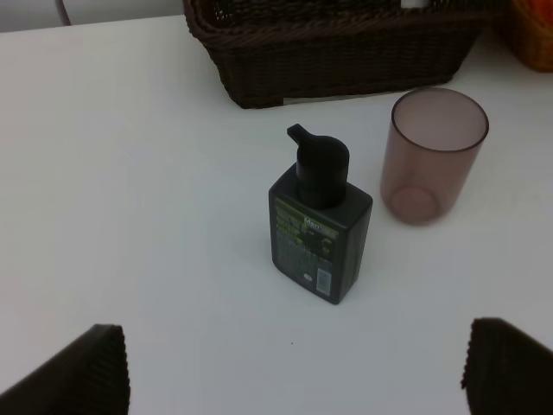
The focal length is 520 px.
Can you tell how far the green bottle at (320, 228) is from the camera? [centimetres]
The depth is 33.0 cm.

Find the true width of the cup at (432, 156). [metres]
0.065 m or so.

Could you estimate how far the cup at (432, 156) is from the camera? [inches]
Around 14.3 in.

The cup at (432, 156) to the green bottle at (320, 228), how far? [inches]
About 3.9 in, straight-line.

